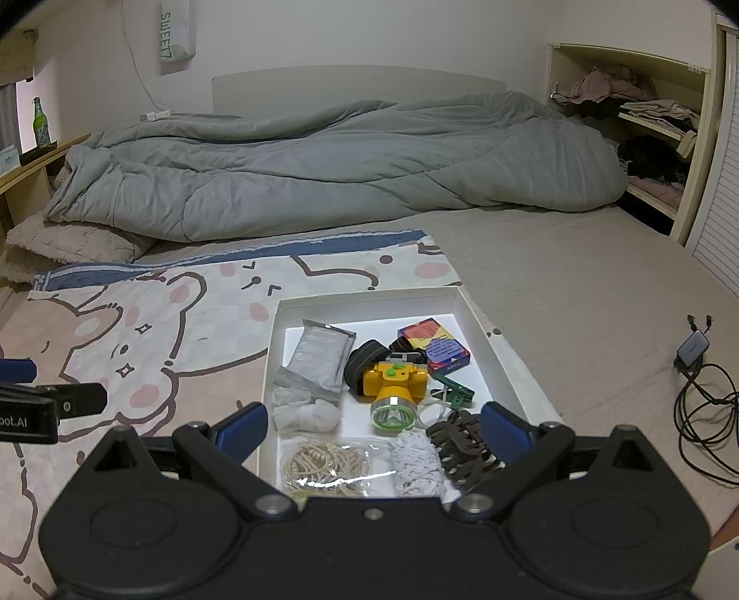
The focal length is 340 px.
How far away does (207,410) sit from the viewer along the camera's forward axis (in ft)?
1.259

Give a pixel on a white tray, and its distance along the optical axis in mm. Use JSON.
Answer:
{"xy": [482, 360], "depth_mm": 439}

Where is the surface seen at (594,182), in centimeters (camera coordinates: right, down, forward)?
(71.6, -45.6, 90.1)

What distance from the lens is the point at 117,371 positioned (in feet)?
1.389

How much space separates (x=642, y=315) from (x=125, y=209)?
1165mm

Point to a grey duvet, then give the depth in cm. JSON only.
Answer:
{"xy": [324, 176], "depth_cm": 78.5}

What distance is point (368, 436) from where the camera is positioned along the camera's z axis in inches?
14.46

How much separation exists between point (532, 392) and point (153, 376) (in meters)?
0.519

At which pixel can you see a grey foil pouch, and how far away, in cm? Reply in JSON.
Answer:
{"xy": [321, 356], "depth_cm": 42.7}

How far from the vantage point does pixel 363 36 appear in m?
0.943

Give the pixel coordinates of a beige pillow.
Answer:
[69,240]

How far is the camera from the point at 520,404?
342mm

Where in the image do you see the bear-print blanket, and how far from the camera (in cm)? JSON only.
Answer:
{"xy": [153, 333], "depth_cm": 49.3}

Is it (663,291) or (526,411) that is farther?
(663,291)

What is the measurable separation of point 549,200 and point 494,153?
216mm

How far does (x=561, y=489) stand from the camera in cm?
5.4

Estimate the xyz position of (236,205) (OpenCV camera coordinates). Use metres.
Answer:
(-0.333, -0.272, 0.736)

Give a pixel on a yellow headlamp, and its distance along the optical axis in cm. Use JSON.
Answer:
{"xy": [393, 386], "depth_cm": 36.8}

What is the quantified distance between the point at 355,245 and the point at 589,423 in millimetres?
542

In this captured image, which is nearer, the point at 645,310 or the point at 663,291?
the point at 645,310

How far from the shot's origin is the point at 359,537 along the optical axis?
0.158ft

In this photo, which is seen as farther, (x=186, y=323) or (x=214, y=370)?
(x=186, y=323)

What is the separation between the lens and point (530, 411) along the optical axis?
1.208ft
